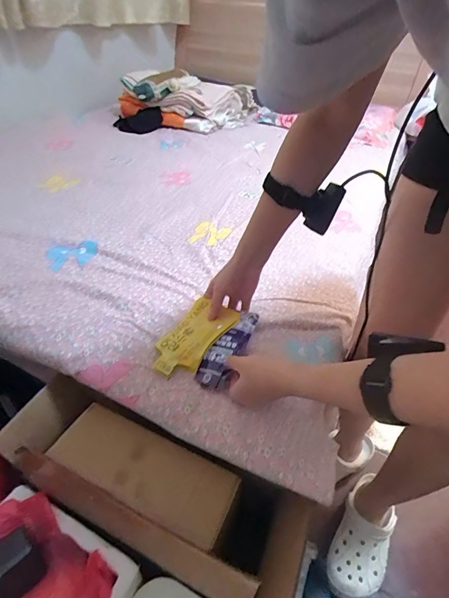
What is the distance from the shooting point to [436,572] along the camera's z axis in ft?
2.392

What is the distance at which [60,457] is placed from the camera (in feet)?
1.520

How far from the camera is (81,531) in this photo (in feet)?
1.523

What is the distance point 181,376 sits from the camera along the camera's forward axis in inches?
19.56

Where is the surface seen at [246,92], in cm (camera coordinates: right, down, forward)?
(12.8, -119.7, 193.2)

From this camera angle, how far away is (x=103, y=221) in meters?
0.858

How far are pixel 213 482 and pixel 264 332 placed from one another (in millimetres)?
244

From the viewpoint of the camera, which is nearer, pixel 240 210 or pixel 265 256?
pixel 265 256

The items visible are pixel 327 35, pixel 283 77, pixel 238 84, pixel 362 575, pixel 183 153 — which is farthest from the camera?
pixel 238 84

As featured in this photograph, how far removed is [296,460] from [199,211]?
698mm

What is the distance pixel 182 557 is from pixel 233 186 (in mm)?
978

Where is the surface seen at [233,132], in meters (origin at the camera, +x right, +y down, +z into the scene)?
(0.045, -0.790, 1.587)

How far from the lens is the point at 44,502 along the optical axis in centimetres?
47.2

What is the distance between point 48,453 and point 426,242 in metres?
0.657

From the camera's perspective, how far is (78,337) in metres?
0.539

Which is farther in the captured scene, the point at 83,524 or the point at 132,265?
the point at 132,265

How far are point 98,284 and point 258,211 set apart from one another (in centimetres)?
34.1

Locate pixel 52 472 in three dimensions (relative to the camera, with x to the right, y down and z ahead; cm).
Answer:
(-26.5, 26.7, 51.3)

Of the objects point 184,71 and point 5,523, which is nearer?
point 5,523

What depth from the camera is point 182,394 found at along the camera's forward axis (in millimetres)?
482

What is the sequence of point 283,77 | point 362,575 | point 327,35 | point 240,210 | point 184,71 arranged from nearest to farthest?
point 327,35
point 283,77
point 362,575
point 240,210
point 184,71

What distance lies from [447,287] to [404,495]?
0.410 m

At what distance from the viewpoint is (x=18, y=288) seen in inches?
24.28
